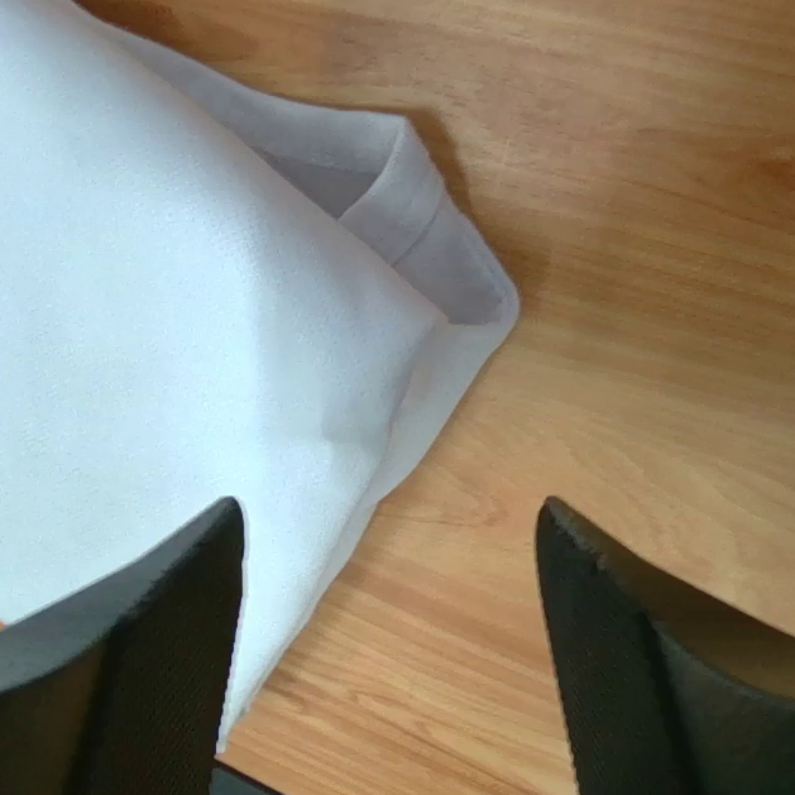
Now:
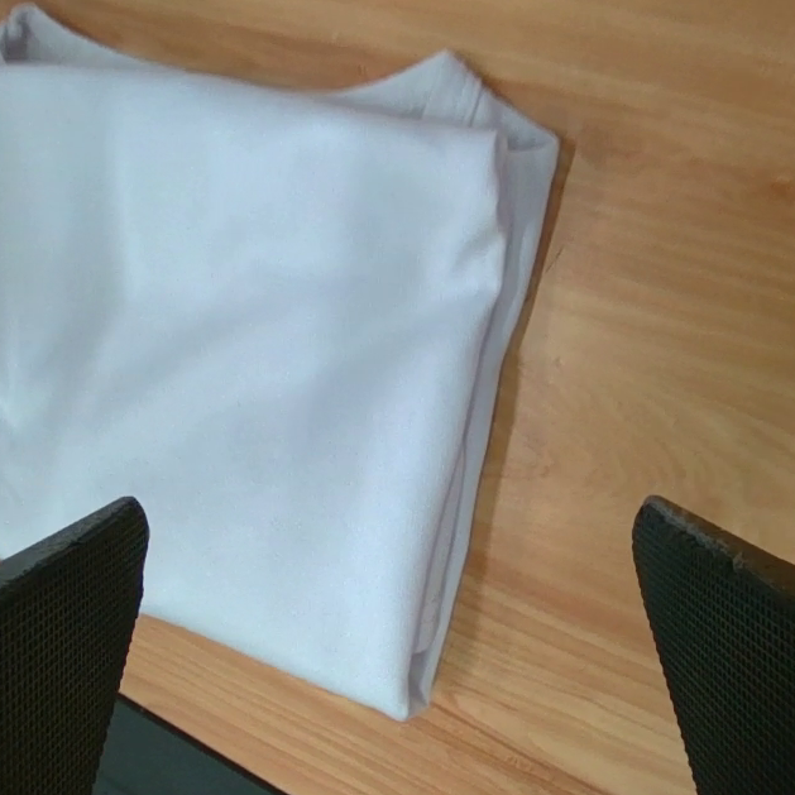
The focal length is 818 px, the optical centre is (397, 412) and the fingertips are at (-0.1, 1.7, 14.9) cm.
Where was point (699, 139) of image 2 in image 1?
[656, 98]
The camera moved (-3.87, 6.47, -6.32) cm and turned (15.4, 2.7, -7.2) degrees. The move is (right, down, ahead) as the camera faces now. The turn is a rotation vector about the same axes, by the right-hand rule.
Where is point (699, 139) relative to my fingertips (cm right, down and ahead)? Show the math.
Match in image 1: (656, 98)
Lens distortion: small
With the camera's turn undone = (656, 98) rotated by (-15.4, -2.7, 7.2) degrees = (622, 363)
Shift in y = 363 - 139 = 224 px
Pixels from centre = 363 - 412 = -49 px
Depth = (focal length · move down - pixels from centre · move ahead) / shift = (818 · 6.47 - (-49) · (-6.32)) / 224 = (5292.46 - 309.68) / 224 = 4982.78 / 224 = 22.2 cm
Right of the camera = (x - centre x) · depth / focal length = (699 - 397) · 22.2 / 818 = 8.2 cm
Down from the camera = (y - centre y) · depth / focal length = (139 - 412) · 22.2 / 818 = -7.4 cm
Offset = (right, down, depth) - fingertips = (8.2, -7.4, 22.2) - (-0.1, 1.7, 14.9) = (8.3, -9.1, 7.3) cm
Between the fingers? no
